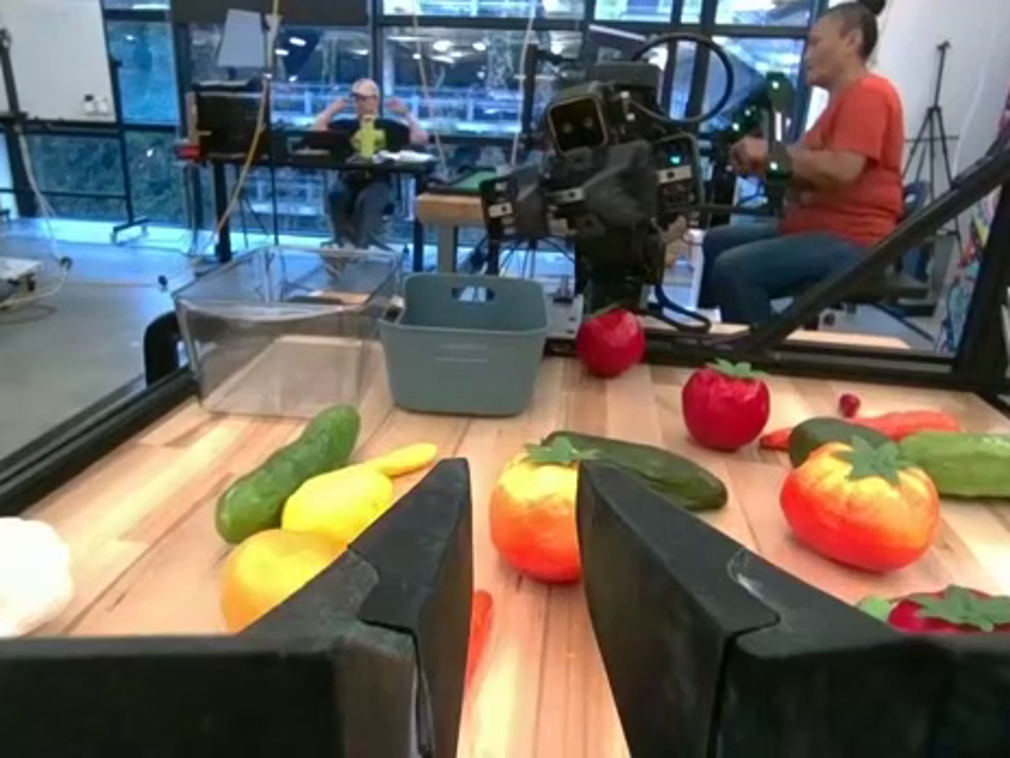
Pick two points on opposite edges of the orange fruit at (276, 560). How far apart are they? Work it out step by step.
Real size ~ 5.1 cm
Edges: (220, 602), (313, 534)
Size in the image = sqrt((313 - 220)**2 + (602 - 534)**2) = 115 px
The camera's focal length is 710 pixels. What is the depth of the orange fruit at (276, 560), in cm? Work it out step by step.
Depth = focal length * real size / size in the image = 710 * 5.1 / 115 = 31.5 cm
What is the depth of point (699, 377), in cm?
56.1
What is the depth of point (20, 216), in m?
4.873
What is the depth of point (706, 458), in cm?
53.9
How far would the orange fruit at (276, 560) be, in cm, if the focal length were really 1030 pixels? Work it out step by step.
Depth = focal length * real size / size in the image = 1030 * 5.1 / 115 = 45.7 cm
